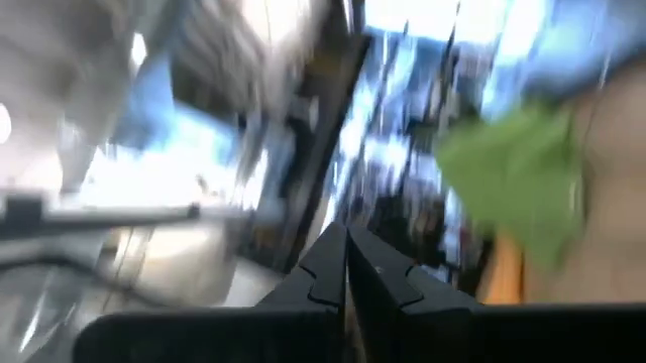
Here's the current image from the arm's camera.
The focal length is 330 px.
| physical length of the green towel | 227 mm |
